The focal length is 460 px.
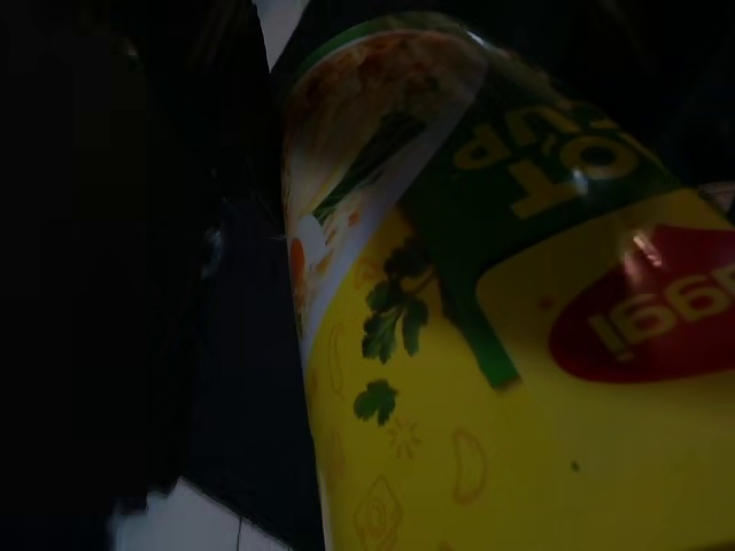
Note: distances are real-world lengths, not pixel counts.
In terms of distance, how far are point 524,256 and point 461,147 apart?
19mm

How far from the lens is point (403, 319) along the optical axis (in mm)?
65

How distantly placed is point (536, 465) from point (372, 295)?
31 millimetres

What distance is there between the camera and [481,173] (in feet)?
0.215

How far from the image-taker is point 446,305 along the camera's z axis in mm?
63

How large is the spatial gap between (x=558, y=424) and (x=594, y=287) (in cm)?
1.8

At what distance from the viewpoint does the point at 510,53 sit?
0.076 metres

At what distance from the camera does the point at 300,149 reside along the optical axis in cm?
8.3

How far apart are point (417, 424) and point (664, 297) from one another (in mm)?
35

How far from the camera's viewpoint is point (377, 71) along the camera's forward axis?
0.260 feet

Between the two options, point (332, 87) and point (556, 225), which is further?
point (332, 87)

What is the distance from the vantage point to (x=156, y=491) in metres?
0.610

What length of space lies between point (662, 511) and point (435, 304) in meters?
0.034

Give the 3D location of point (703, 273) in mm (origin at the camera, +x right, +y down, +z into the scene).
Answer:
(40, -1, 54)

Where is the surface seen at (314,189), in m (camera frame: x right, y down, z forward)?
(-0.009, -0.016, 0.076)

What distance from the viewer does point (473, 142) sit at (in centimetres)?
6.6

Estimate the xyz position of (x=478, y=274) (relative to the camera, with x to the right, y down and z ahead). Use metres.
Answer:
(0.015, -0.001, 0.062)

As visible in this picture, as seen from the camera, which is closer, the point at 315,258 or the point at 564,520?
the point at 564,520

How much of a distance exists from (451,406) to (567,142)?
40 millimetres

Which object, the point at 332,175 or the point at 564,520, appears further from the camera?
the point at 332,175

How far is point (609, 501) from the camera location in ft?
0.159
